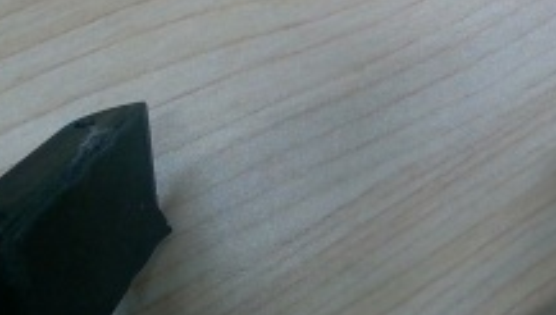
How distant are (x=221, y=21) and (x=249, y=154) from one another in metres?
0.03

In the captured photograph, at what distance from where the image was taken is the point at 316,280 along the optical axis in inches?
3.85

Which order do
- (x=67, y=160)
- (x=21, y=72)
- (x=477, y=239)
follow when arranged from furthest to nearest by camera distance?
(x=21, y=72) → (x=477, y=239) → (x=67, y=160)

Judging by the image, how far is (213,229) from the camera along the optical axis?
0.340ft

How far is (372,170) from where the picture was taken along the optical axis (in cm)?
10.4

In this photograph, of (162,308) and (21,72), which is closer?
(162,308)

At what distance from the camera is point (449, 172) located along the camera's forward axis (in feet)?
0.34

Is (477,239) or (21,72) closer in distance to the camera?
(477,239)

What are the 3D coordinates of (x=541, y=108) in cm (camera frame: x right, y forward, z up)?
(5.2, 10.5, 1.0)

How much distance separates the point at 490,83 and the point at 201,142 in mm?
59

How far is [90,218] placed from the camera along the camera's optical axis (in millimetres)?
75

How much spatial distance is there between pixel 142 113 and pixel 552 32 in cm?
8.5

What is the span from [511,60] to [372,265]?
0.169 ft

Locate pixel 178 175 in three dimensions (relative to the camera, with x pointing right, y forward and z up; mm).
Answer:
(-18, 108, -3)

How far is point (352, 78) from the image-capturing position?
11.2 cm

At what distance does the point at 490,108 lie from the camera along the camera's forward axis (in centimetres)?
10.6

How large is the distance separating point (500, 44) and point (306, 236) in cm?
5.7

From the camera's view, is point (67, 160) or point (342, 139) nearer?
point (67, 160)

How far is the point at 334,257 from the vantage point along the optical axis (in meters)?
0.10

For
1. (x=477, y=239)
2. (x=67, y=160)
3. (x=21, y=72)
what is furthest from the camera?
(x=21, y=72)

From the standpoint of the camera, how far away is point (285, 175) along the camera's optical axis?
0.347 feet

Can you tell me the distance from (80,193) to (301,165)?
1.74 inches

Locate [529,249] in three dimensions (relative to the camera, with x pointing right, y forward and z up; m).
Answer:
(0.045, 0.095, -0.016)
